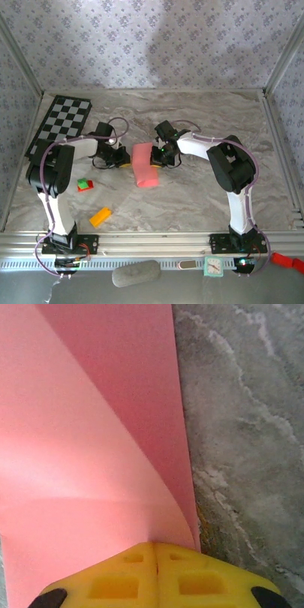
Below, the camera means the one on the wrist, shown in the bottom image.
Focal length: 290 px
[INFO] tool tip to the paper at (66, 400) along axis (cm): 1
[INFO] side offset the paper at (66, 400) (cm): left 3
